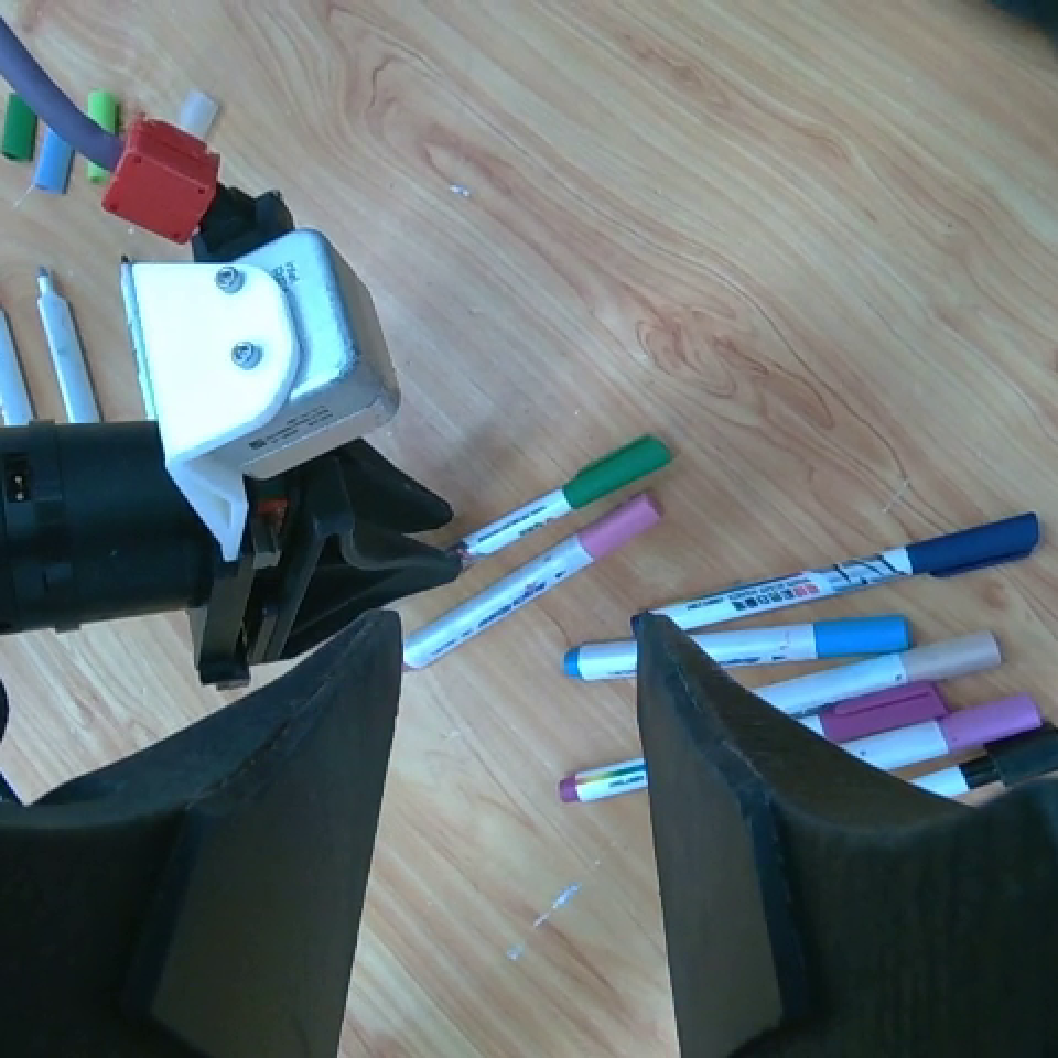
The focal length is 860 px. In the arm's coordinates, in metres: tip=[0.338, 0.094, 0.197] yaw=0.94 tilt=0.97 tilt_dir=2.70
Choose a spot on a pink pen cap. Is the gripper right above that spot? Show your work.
Pink pen cap: at (635, 516)
Going straight down, the gripper lands at: (664, 612)
Offset right in the image ~ -0.010 m
Offset up in the image ~ 0.035 m
Image right, in the arm's axes = (cos(yaw), sin(yaw)) = (cos(0.94), sin(0.94)) = (0.590, 0.808)
Image up, in the arm's axes = (-sin(yaw), cos(yaw)) = (-0.808, 0.590)
Move = offset right * image right + offset up * image up = -0.010 * (0.590, 0.808) + 0.035 * (-0.808, 0.590) = (-0.034, 0.013) m
New position = tip + move = (0.338, 0.094) + (-0.034, 0.013) = (0.304, 0.107) m
Distance to move = sqrt((-0.034)**2 + 0.013**2) = 0.036 m
Lined up (within 0.02 m)? 0.036 >= 0.02, so no
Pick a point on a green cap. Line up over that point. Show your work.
Green cap: at (640, 457)
Going straight down, the gripper lands at: (664, 612)
Offset right in the image ~ -0.007 m
Offset up in the image ~ 0.057 m
Image right, in the arm's axes = (cos(yaw), sin(yaw)) = (cos(0.94), sin(0.94)) = (0.590, 0.808)
Image up, in the arm's axes = (-sin(yaw), cos(yaw)) = (-0.808, 0.590)
Move = offset right * image right + offset up * image up = -0.007 * (0.590, 0.808) + 0.057 * (-0.808, 0.590) = (-0.050, 0.028) m
New position = tip + move = (0.338, 0.094) + (-0.050, 0.028) = (0.288, 0.122) m
Distance to move = sqrt((-0.050)**2 + 0.028**2) = 0.057 m
Already lined up (within 0.02 m)? 0.057 >= 0.02, so no
